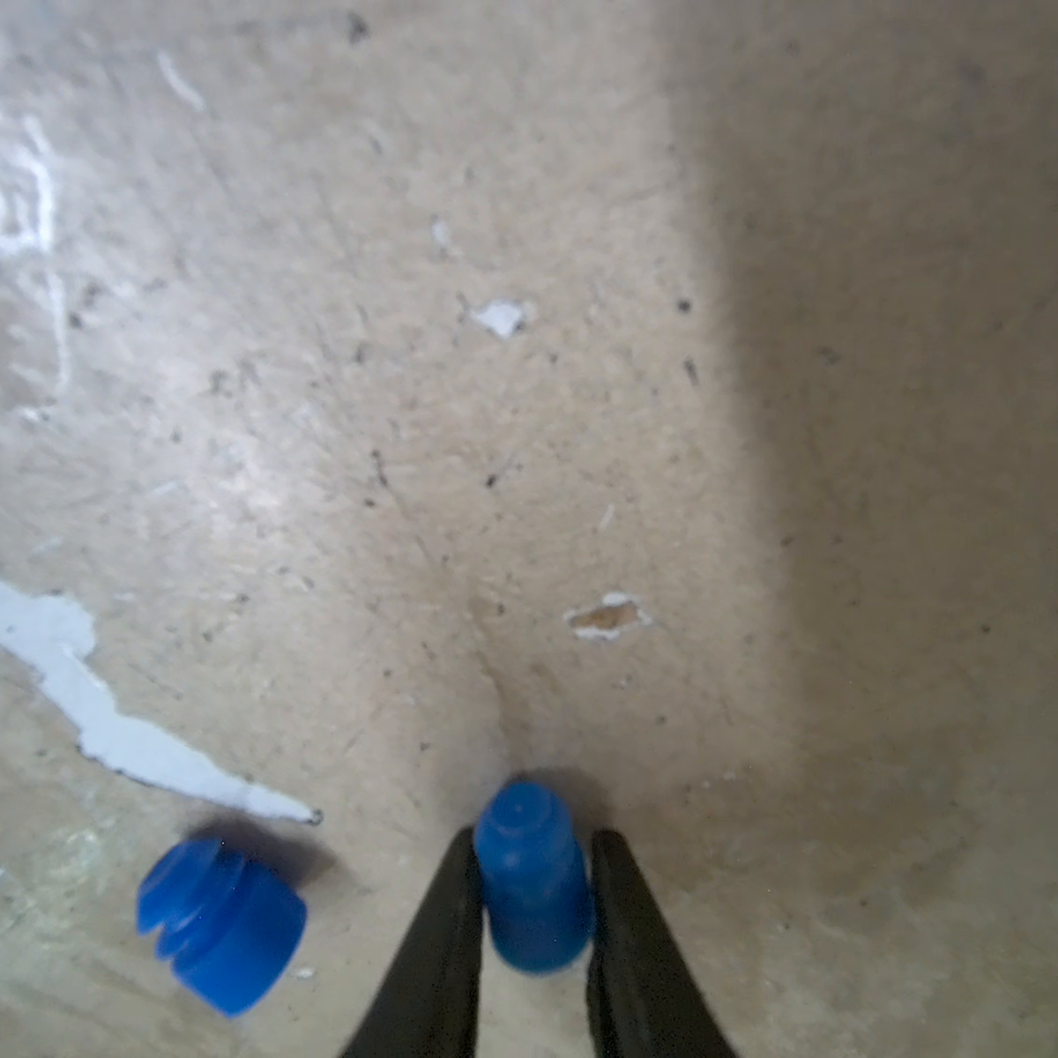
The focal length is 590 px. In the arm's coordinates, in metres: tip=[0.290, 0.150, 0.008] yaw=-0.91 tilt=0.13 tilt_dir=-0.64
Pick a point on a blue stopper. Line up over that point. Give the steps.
Blue stopper: pixel (531, 879)
Spot straight below the gripper: (537, 865)
Offset right in the image ≈ -0.003 m
Offset up in the image ≈ 0.011 m, ignoring height (the point only appears below the landing spot because of the viewpoint)
Image right, in the arm's axes = (cos(yaw), sin(yaw)) = (cos(-0.91), sin(-0.91)) = (0.614, -0.790)
Image up, in the arm's axes = (-sin(yaw), cos(yaw)) = (0.790, 0.614)
Move = offset right × image right + offset up × image up = -0.003 × (0.614, -0.790) + 0.011 × (0.790, 0.614) = (0.007, 0.009) m
Goal = tip + move = (0.290, 0.150) + (0.007, 0.009) = (0.297, 0.159) m
Length of the move = √(0.007² + 0.009²) = 0.011 m
Lined up to begin with (within 0.02 m)? 0.011 < 0.02, so yes
